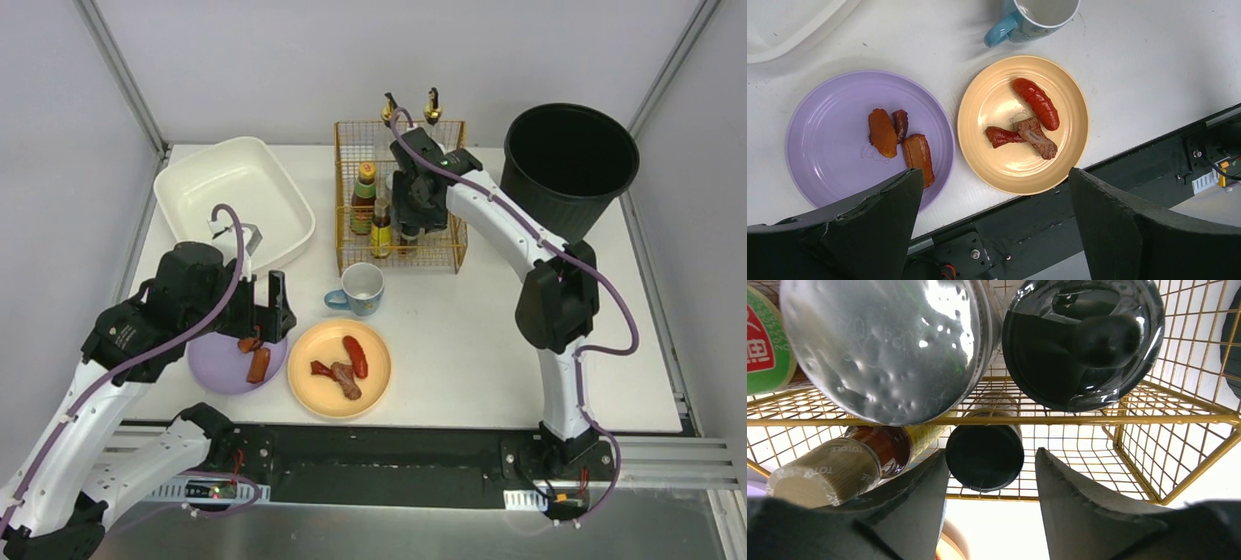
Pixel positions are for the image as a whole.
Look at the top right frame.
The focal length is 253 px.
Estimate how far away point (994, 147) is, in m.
0.357
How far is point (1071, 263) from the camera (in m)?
0.435
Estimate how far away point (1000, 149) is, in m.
0.376
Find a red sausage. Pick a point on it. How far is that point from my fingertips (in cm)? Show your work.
Where the fingertips would meet: pixel (995, 174), depth ≈ 14.9 cm
Red sausage: pixel (1035, 103), depth ≈ 36.2 cm
Ahead = object depth - fingertip depth = 36.2 - 14.9 = 21.3 cm
Right of the fingertips ≈ 5.4 cm
Down from the fingertips ≈ -7.5 cm
Straight-line distance = √(ahead² + right² + down²) = √(21.3² + 5.4² + (-7.5)²) = 23.2 cm
